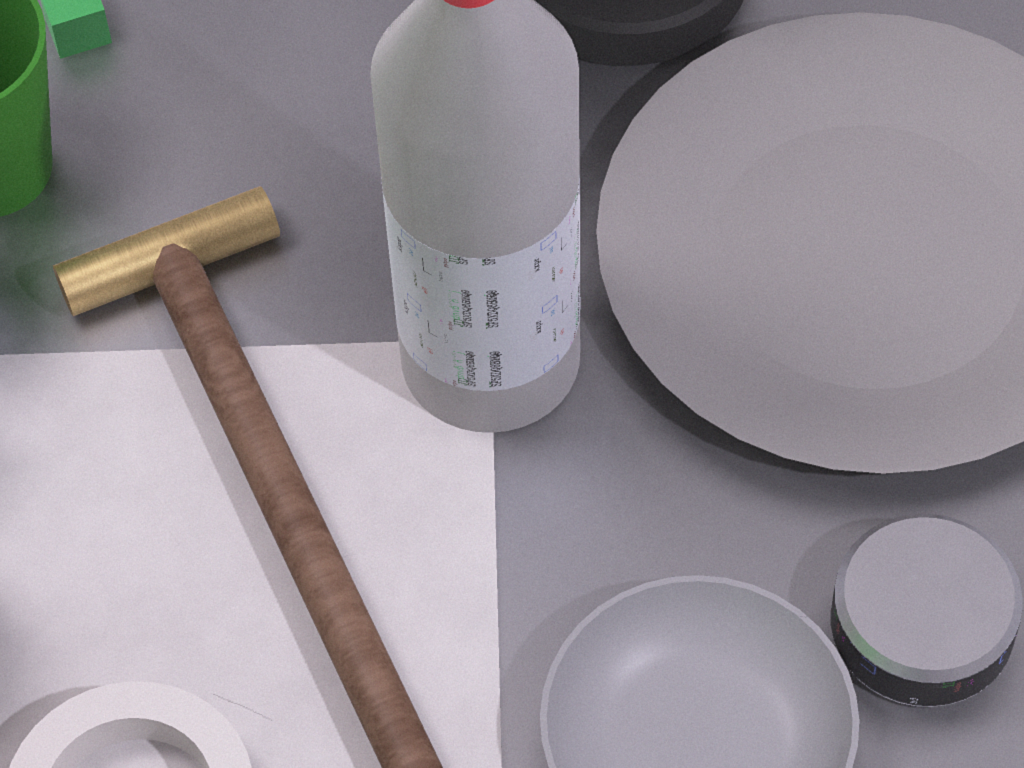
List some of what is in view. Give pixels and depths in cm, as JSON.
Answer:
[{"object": "plate", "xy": [831, 241], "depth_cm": 148.0}, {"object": "block", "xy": [76, 25], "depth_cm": 153.5}]

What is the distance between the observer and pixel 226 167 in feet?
4.97

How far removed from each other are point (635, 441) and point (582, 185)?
15.1cm

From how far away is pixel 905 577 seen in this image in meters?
1.35

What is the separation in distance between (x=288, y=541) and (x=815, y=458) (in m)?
0.25

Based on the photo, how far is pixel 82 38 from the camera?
1.55 meters

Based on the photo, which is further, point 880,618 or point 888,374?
point 888,374

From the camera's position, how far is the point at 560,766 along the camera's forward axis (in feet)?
4.33

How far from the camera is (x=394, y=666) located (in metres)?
1.36

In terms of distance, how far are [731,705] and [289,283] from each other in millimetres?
314

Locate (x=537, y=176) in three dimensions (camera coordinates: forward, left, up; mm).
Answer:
(1259, -11, 88)

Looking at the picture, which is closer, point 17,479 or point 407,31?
point 407,31

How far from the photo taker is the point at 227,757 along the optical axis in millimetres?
1324

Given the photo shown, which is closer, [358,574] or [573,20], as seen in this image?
[358,574]

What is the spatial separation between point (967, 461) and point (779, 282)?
140mm

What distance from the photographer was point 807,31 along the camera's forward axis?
1524 mm

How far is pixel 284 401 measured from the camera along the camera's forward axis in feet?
4.74

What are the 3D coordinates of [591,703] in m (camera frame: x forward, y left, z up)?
(1.350, -0.036, -0.145)
